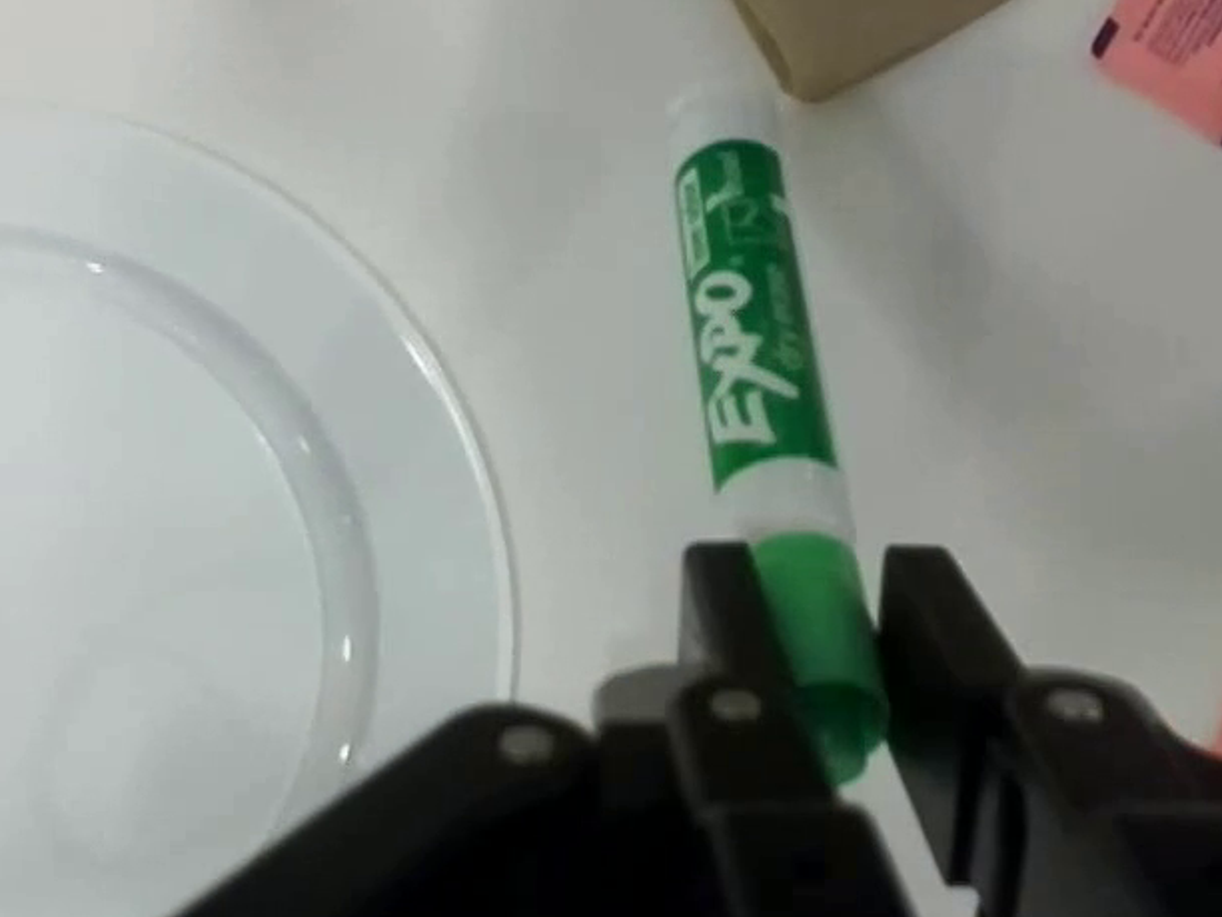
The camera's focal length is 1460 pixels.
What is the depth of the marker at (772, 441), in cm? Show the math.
Physical size ~ 1.6 cm
Edges: (707, 454), (830, 431)
Size in the image = sqrt((830 - 707)**2 + (454 - 431)**2) = 125 px
Distance from the camera = focal length * physical size / size in the image = 1460 * 1.6 / 125 = 18.7 cm
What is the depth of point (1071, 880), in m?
0.11
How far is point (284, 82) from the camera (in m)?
0.26
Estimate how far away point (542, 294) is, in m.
0.26
